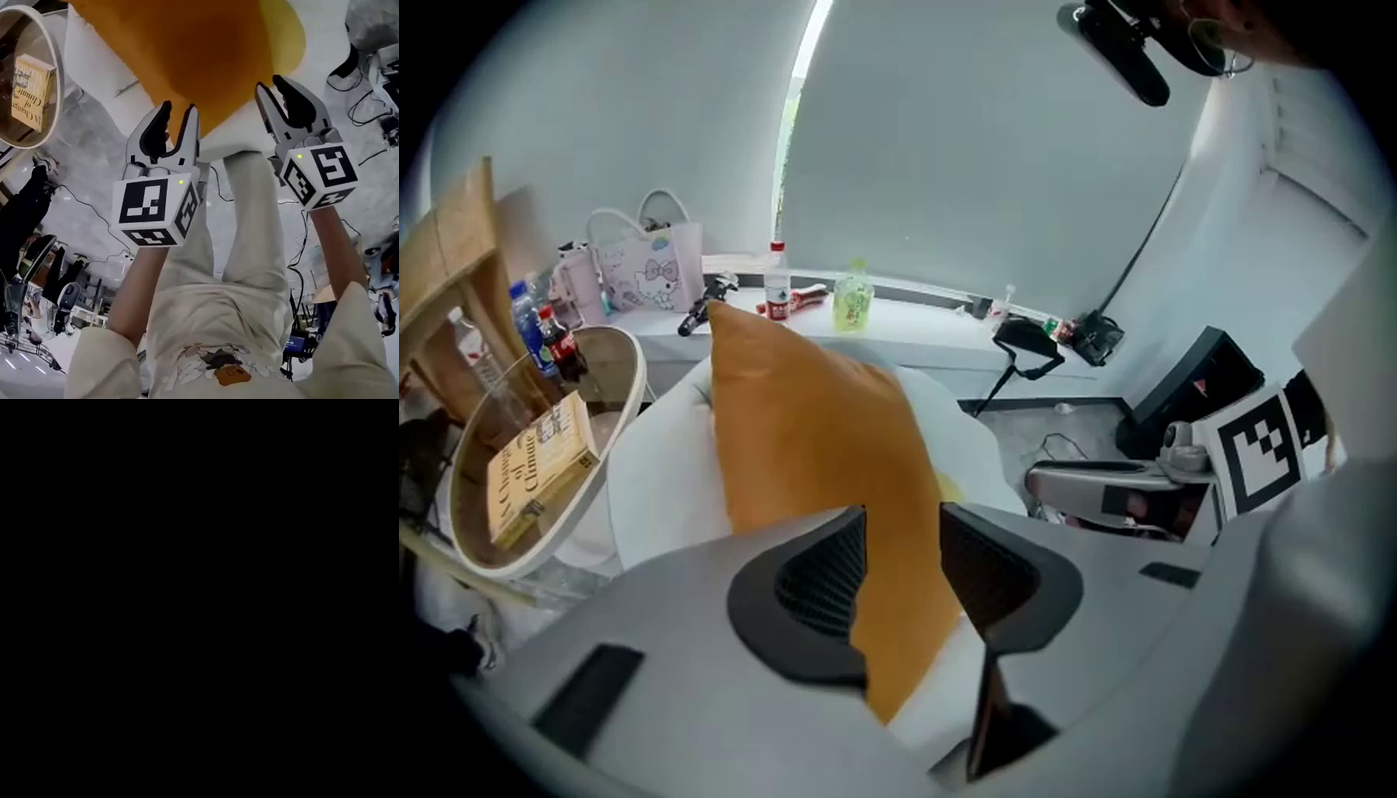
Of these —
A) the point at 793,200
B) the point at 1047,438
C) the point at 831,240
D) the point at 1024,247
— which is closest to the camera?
the point at 793,200

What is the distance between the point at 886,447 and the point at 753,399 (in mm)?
180

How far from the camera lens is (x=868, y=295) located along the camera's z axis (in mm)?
599

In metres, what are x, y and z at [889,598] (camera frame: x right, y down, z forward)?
(-0.013, 0.229, 0.210)

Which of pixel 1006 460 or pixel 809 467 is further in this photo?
pixel 1006 460

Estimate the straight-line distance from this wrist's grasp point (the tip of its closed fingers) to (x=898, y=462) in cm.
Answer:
22.1

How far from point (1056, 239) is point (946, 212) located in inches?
20.71

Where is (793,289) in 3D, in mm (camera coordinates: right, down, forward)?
(-361, -346, 705)

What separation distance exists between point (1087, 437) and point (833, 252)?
68.80 inches

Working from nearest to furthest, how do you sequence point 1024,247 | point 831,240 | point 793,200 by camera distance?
point 793,200 < point 831,240 < point 1024,247

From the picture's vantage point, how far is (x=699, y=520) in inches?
7.70

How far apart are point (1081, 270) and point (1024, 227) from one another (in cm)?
47.4

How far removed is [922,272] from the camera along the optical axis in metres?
0.769

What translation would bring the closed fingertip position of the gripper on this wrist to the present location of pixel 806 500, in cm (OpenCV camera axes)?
(-9.4, 4.6, 8.5)

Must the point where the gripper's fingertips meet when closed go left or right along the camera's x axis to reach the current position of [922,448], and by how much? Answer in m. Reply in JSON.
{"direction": "right", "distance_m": 0.034}

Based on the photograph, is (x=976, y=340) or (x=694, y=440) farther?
(x=976, y=340)

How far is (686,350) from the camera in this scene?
1.653 feet

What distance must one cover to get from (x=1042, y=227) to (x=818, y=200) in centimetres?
81.4

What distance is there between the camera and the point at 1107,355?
110.5 cm

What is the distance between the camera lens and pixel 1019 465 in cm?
99.5

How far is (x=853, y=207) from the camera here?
0.559 meters

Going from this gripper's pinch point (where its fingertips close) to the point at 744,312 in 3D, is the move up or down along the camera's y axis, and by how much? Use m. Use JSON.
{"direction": "up", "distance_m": 0.153}

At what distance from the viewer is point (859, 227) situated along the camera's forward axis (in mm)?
604

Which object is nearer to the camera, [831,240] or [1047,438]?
[831,240]

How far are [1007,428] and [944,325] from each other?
0.648 metres

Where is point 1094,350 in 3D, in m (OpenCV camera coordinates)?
(1.088, -0.231, 1.088)

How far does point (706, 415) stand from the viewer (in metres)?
0.254
